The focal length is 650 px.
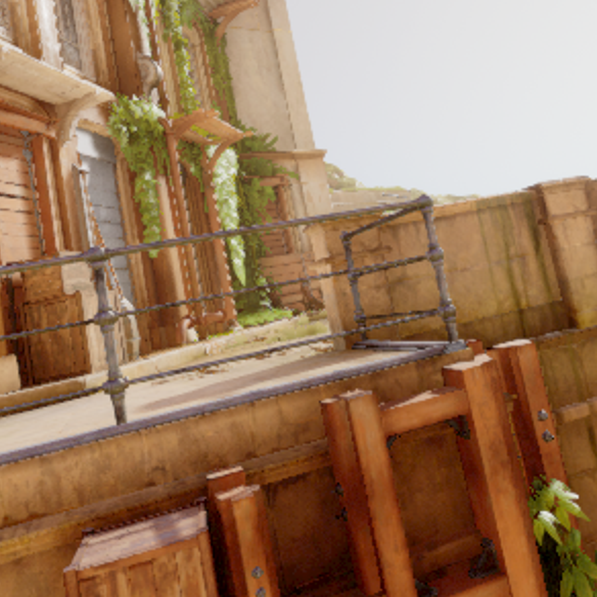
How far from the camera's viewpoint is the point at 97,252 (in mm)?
3683

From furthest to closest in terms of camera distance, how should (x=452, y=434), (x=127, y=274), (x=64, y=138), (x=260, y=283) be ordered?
(x=260, y=283) → (x=127, y=274) → (x=64, y=138) → (x=452, y=434)

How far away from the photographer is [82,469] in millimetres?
3597

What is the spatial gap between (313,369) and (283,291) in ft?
42.3

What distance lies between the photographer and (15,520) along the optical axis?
3515 millimetres

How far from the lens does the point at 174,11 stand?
48.2ft

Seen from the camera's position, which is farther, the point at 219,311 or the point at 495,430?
the point at 219,311

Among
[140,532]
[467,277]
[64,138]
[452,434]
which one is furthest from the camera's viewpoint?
[64,138]

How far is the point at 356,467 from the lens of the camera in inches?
142

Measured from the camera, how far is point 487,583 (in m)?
3.70

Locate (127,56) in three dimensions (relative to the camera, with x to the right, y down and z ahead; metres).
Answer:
(-3.26, -4.69, 12.19)

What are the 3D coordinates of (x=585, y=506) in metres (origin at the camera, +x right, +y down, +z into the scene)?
(2.71, 1.89, 6.35)

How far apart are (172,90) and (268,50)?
5.03 meters

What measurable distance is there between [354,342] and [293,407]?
6.79ft

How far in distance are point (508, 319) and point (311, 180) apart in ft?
42.5

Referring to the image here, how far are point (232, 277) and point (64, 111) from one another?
7.42m

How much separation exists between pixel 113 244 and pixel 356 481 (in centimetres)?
893

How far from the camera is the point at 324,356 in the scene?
5.74 m

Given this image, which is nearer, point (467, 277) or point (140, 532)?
point (140, 532)

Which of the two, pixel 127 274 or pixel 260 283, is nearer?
pixel 127 274

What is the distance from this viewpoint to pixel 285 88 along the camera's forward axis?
18.7 m

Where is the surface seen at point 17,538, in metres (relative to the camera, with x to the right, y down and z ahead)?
(-1.31, 1.09, 3.39)

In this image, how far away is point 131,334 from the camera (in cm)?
915
